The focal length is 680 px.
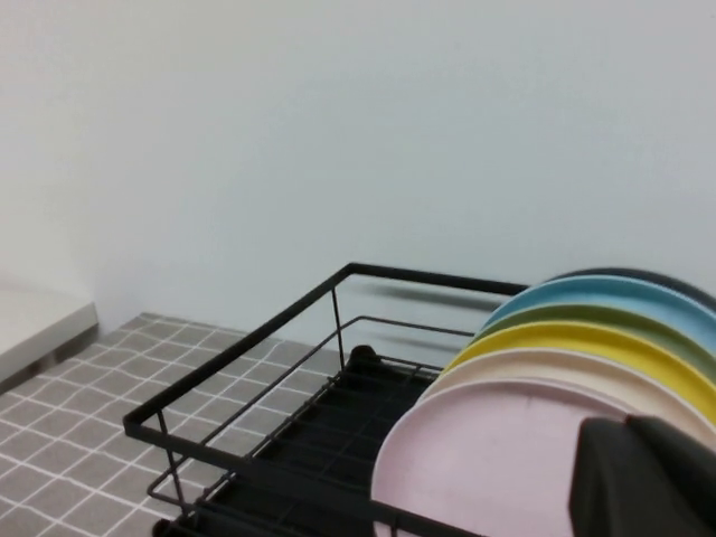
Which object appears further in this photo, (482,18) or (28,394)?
(28,394)

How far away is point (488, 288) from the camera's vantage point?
0.599m

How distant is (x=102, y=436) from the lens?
0.637 metres

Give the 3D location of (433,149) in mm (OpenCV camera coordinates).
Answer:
(66, -114, 580)

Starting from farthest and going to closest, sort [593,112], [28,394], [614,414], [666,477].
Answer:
1. [28,394]
2. [593,112]
3. [614,414]
4. [666,477]

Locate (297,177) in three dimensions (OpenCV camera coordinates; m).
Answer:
(-0.059, -0.105, 0.671)

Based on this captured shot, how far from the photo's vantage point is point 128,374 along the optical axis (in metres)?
0.727

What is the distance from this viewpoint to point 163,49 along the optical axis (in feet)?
2.232

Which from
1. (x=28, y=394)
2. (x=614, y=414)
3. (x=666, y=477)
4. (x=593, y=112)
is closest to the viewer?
(x=666, y=477)

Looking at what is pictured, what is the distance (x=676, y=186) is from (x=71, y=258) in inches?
29.30

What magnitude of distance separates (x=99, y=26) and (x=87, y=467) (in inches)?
17.38

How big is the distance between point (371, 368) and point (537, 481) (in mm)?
335

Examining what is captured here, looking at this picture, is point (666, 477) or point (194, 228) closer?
point (666, 477)

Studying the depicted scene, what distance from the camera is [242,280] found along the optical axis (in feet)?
2.549

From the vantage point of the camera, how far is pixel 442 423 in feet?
1.213

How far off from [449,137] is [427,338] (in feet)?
0.698

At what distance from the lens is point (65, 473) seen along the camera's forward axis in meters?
0.598

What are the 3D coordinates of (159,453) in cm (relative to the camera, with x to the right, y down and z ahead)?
(-17.4, 15.1, 60.5)

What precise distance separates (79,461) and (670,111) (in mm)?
557

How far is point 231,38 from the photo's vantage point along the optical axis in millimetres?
634

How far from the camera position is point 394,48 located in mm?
557

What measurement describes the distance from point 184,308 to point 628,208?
54.4 cm

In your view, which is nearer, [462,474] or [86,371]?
[462,474]
